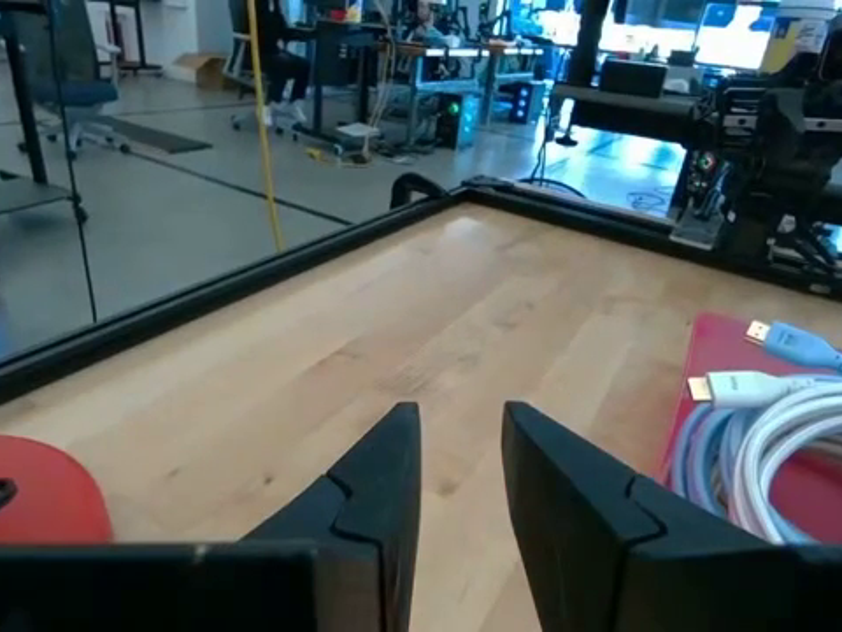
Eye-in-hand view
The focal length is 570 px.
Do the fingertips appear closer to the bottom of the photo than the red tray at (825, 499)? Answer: no
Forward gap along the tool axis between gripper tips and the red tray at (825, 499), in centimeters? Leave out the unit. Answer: 17.5
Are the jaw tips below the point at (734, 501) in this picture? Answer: no
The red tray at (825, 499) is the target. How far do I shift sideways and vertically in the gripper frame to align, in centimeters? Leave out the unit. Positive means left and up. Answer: (-23.2, -15.3)
